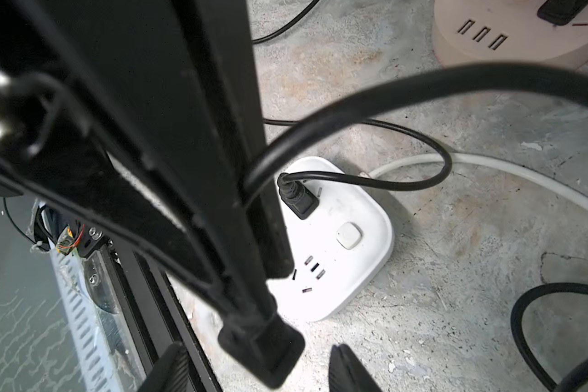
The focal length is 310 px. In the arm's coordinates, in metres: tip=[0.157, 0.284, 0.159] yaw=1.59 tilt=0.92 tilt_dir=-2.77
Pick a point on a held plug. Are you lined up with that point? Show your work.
Held plug: pixel (273, 359)
Going straight down, the gripper lands at: (254, 363)
Error right in the picture ≈ 0.008 m
Error up in the picture ≈ 0.001 m
Picture right, in the arm's axes = (cos(yaw), sin(yaw)) = (cos(1.59), sin(1.59)) = (-0.019, 1.000)
Picture up, in the arm's axes = (-sin(yaw), cos(yaw)) = (-1.000, -0.019)
Move = error right · picture right + error up · picture up = 0.008 · (-0.019, 1.000) + 0.001 · (-1.000, -0.019) = (-0.001, 0.008) m
Goal = tip + move = (0.157, 0.284) + (-0.001, 0.008) = (0.156, 0.292) m
Length of the move = √((-0.001)² + 0.008²) = 0.008 m
Lined up (within 0.02 m)? 0.008 < 0.02, so yes
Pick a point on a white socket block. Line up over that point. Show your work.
White socket block: pixel (352, 258)
Going straight down, the gripper lands at: (254, 363)
Error right in the picture ≈ 0.017 m
Error up in the picture ≈ 0.049 m
Picture right, in the arm's axes = (cos(yaw), sin(yaw)) = (cos(1.59), sin(1.59)) = (-0.019, 1.000)
Picture up, in the arm's axes = (-sin(yaw), cos(yaw)) = (-1.000, -0.019)
Move = error right · picture right + error up · picture up = 0.017 · (-0.019, 1.000) + 0.049 · (-1.000, -0.019) = (-0.049, 0.016) m
Goal = tip + move = (0.157, 0.284) + (-0.049, 0.016) = (0.108, 0.300) m
Length of the move = √((-0.049)² + 0.016²) = 0.052 m
Lined up before the move (within 0.02 m)? 0.052 ≥ 0.02, so no
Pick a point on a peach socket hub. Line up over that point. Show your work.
Peach socket hub: pixel (526, 26)
Going straight down, the gripper lands at: (254, 363)
Error right in the picture ≈ 0.145 m
Error up in the picture ≈ 0.181 m
Picture right, in the arm's axes = (cos(yaw), sin(yaw)) = (cos(1.59), sin(1.59)) = (-0.019, 1.000)
Picture up, in the arm's axes = (-sin(yaw), cos(yaw)) = (-1.000, -0.019)
Move = error right · picture right + error up · picture up = 0.145 · (-0.019, 1.000) + 0.181 · (-1.000, -0.019) = (-0.184, 0.142) m
Goal = tip + move = (0.157, 0.284) + (-0.184, 0.142) = (-0.027, 0.426) m
Length of the move = √((-0.184)² + 0.142²) = 0.232 m
Lined up before the move (within 0.02 m)? 0.232 ≥ 0.02, so no
